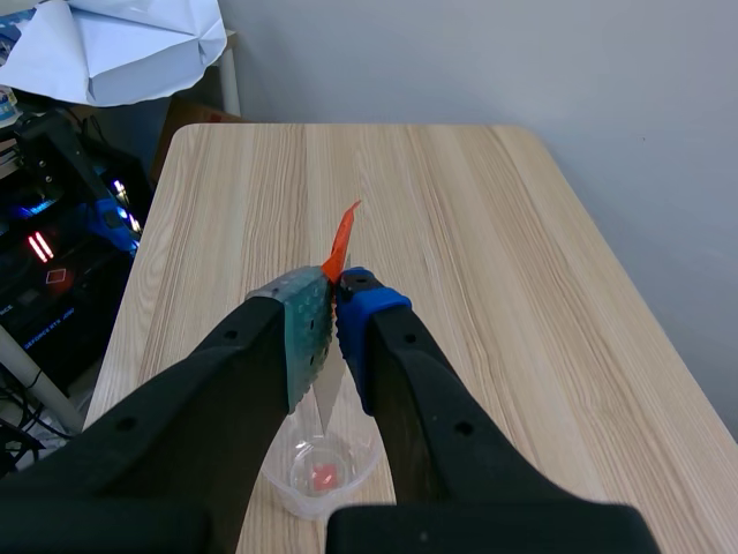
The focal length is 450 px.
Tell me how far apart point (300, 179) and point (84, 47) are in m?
0.436

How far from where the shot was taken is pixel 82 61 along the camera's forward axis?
2.244 ft

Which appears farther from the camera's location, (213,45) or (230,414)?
(213,45)

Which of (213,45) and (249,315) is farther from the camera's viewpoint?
(213,45)

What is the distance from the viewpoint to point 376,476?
38.4cm

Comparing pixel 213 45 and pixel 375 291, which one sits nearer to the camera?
pixel 375 291

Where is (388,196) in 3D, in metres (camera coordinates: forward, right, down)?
(0.630, 0.016, -0.108)

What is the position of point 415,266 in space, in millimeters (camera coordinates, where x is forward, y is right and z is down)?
(547, 47, -10)

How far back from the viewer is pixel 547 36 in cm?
67.9

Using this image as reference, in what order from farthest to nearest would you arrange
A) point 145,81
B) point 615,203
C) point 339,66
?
point 339,66, point 615,203, point 145,81

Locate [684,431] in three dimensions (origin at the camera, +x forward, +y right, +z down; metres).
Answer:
(0.430, 0.298, 0.152)

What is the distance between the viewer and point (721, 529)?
37.5cm

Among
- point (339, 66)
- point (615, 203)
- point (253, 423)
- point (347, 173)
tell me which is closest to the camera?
point (253, 423)

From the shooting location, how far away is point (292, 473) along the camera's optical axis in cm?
37.6

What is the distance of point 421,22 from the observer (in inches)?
29.57

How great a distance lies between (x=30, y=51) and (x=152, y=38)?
17.7cm

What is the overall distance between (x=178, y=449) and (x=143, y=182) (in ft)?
3.965

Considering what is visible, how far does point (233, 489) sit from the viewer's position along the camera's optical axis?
8.4 centimetres

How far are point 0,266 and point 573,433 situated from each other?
113.9cm

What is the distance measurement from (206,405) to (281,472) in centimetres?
34.0

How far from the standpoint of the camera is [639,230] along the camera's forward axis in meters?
0.803

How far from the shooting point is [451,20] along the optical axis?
727 mm

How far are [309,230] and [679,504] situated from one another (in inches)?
18.55
